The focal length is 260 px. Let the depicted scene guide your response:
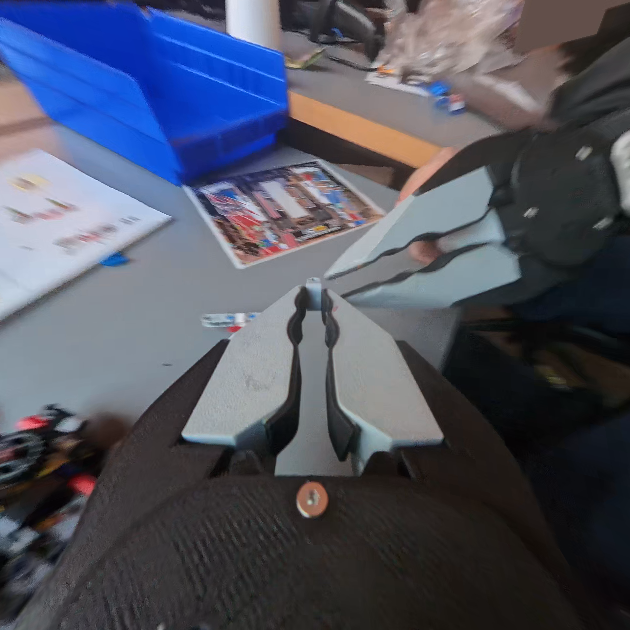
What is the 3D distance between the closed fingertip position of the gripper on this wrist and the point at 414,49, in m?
0.60

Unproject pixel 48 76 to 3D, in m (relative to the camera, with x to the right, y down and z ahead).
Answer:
(-0.302, -0.270, 0.299)

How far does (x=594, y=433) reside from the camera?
0.21m

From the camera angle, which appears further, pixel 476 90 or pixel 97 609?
pixel 476 90

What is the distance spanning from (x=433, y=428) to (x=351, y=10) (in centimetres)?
73.3

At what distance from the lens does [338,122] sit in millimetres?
356

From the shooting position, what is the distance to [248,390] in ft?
0.25

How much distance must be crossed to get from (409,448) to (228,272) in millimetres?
223

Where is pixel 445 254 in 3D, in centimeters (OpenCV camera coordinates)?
(7.4, -3.5, 15.1)

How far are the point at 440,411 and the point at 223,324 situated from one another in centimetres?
16.9

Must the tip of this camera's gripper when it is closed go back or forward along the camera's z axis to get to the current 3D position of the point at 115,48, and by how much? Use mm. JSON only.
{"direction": "forward", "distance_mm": 252}

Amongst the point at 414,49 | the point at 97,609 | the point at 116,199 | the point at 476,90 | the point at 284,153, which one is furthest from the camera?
the point at 414,49

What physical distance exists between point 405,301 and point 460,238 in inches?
2.23

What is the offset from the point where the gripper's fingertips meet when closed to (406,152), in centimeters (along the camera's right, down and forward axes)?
(11.6, -19.1, 18.2)

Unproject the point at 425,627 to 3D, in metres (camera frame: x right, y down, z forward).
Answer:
(0.015, 0.044, 0.037)

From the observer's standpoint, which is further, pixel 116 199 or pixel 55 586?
pixel 116 199

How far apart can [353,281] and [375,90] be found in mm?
352

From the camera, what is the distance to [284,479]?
5.3 cm

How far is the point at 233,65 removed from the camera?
37.7cm

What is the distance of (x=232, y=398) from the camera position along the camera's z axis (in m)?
0.07

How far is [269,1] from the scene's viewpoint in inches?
14.99

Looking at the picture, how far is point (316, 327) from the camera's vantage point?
0.729 ft

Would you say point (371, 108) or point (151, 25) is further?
point (151, 25)

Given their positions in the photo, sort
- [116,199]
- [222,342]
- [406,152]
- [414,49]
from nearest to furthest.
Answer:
1. [222,342]
2. [116,199]
3. [406,152]
4. [414,49]

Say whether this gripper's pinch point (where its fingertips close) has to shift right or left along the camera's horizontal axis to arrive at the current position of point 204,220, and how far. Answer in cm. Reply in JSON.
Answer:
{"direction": "left", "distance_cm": 11.9}

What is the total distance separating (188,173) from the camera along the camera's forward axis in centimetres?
30.9

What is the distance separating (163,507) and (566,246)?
205mm
